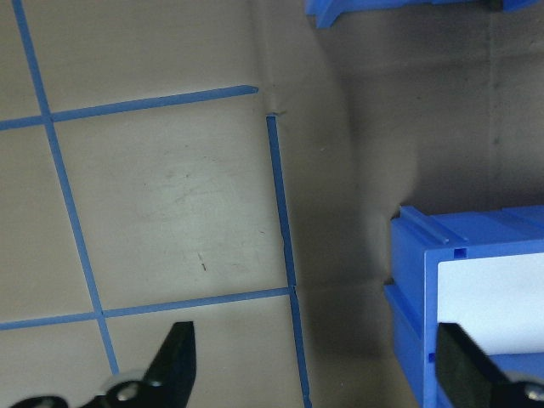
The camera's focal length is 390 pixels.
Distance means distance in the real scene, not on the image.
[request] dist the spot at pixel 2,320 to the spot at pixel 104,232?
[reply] 0.181 m.
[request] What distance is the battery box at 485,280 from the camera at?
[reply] 0.442 m.
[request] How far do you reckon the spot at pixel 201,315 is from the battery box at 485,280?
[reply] 0.335 m.
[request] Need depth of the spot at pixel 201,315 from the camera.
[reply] 0.484 m.
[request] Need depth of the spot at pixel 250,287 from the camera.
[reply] 0.475 m.
